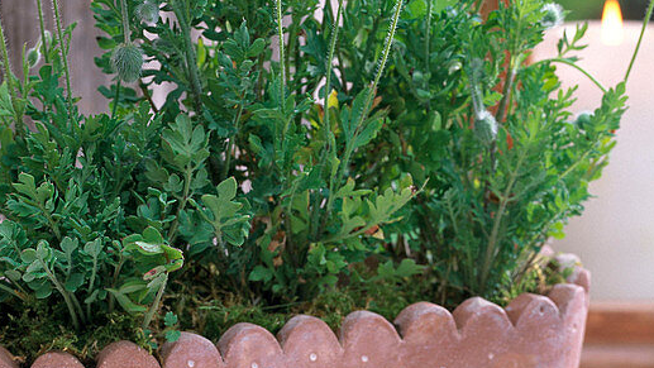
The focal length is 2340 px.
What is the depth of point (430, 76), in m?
1.331
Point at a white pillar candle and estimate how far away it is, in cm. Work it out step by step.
Pixel: (643, 163)
Endpoints: (640, 24), (640, 300)
Size in pixels = 300 - 24 = 276 px
Real size ≈ 19.9 cm
Depth = focal length × real size / size in pixels = 2340 × 19.9 / 276 = 168.7 cm
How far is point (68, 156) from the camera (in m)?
1.270
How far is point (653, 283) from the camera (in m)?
1.729
